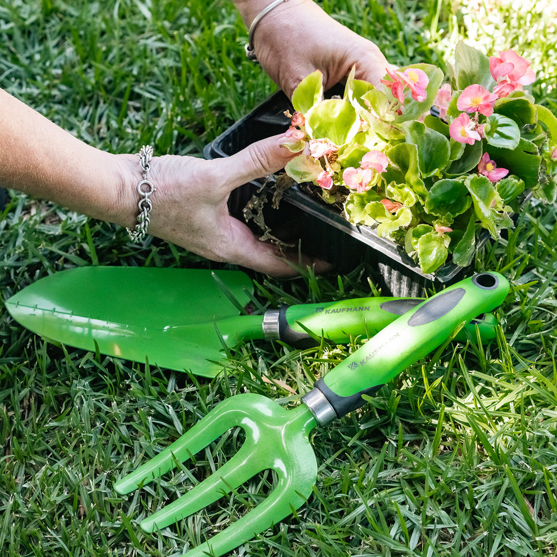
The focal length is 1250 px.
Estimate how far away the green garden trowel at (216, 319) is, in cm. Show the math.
Endpoints: (6, 301), (404, 313)
Real size: about 26.9 cm
Size in the image = sqrt((404 - 6)^2 + (313 - 301)^2) = 398 px
Distance = focal length * real size / size in the image = 1250 * 26.9 / 398 = 84.5 cm
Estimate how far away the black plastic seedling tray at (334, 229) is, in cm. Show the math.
Endpoints: (237, 121), (424, 295)
Real size: about 17.2 cm
Size in the image = sqrt((424 - 237)^2 + (295 - 121)^2) = 255 px
Distance = focal length * real size / size in the image = 1250 * 17.2 / 255 = 84.3 cm
